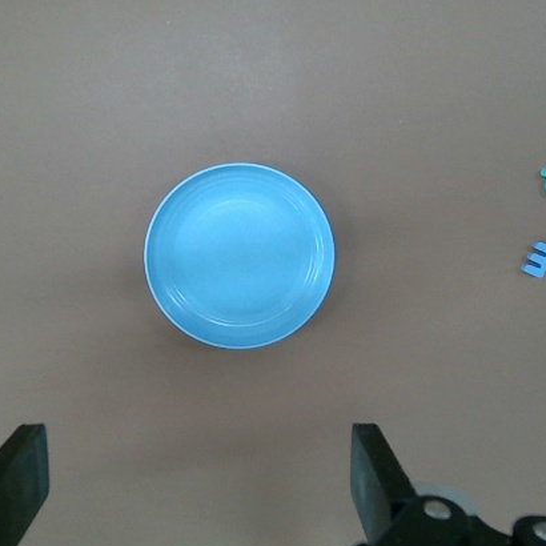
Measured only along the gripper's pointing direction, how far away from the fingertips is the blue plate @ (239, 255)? Approx. 39.4 cm.
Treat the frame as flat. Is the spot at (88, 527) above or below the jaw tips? Below.
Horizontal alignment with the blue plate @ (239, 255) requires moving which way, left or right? Right.
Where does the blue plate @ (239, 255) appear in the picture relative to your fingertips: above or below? Above.
